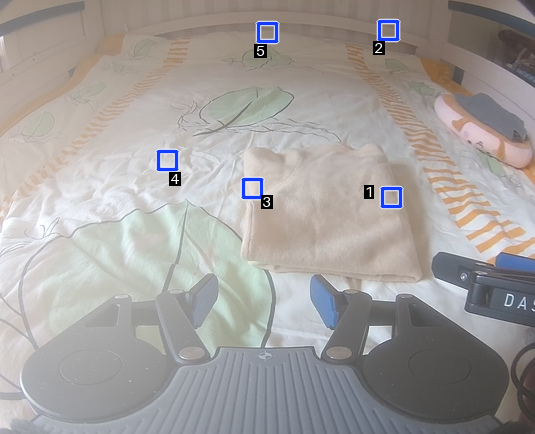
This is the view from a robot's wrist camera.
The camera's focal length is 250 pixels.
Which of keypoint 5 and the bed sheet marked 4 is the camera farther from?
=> Keypoint 5.
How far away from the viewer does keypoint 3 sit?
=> Approximately 11.8 inches.
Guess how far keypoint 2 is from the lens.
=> Approximately 34.9 inches.
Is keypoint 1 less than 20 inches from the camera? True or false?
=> True.
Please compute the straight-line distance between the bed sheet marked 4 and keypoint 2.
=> Approximately 51.6 inches.
